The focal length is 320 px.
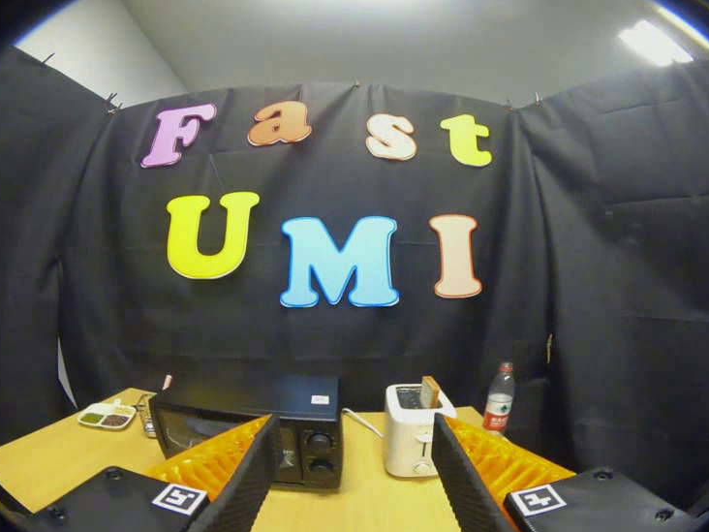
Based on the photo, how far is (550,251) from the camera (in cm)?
96.9

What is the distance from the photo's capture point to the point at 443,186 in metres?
1.07

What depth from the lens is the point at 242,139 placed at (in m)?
1.06

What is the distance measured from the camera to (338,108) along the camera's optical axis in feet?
3.63

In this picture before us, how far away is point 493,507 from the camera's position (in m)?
0.06

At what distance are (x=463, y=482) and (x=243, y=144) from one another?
123.1 centimetres

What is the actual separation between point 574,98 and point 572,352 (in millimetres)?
1129

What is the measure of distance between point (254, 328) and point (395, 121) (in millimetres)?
1012

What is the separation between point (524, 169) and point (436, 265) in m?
0.60

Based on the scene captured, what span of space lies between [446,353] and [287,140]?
102.7 cm

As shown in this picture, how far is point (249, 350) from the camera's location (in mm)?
925

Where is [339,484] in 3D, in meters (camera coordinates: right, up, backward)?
(-0.029, -0.405, -0.402)

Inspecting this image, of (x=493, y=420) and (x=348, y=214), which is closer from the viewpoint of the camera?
(x=493, y=420)

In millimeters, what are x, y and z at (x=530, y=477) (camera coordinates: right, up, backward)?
(59, -79, -70)

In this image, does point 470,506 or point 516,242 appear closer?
point 470,506

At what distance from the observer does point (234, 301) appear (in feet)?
3.11

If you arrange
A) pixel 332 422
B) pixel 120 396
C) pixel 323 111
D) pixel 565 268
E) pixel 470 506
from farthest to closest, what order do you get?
pixel 323 111
pixel 565 268
pixel 120 396
pixel 332 422
pixel 470 506

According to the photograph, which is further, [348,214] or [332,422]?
[348,214]

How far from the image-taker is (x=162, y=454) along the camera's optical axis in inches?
17.47

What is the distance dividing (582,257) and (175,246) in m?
1.34

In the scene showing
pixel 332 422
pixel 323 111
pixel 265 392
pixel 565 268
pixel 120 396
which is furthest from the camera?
pixel 323 111

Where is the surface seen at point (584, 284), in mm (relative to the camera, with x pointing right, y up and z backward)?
(719, -45, -807)

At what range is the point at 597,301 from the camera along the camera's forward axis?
29.74 inches
